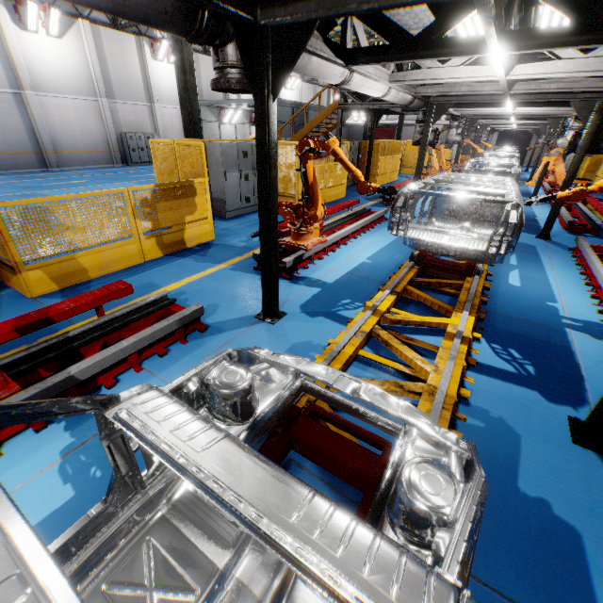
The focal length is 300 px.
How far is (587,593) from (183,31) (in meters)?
5.16

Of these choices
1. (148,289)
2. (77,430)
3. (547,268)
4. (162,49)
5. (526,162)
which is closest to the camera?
(77,430)

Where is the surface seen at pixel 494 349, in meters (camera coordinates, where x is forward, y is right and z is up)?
(4.11, 2.63, -0.65)

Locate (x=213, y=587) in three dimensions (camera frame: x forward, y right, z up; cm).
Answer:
(161, -47, -152)

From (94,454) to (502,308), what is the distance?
19.3 feet

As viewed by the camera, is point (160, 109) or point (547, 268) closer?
point (547, 268)

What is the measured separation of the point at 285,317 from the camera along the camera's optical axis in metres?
4.65

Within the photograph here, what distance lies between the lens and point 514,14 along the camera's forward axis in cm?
407

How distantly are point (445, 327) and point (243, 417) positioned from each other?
3441 millimetres

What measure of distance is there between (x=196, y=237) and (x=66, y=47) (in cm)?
2057

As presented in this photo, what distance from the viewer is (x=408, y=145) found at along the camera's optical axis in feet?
72.9

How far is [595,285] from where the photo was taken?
567 cm

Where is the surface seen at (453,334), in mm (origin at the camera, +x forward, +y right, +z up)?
(3992, 2015, -443)

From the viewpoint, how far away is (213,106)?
25.1 meters

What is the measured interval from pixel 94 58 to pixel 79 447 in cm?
2581

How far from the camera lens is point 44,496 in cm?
232

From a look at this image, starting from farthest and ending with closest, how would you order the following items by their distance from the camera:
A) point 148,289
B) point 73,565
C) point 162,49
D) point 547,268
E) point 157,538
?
point 162,49 → point 547,268 → point 148,289 → point 157,538 → point 73,565

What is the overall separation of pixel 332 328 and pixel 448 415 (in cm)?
198

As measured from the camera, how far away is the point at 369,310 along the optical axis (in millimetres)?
4406

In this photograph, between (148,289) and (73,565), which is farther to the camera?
(148,289)

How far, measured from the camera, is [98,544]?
1.68m

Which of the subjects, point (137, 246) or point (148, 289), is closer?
point (148, 289)

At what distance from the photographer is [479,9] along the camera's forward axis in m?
2.40
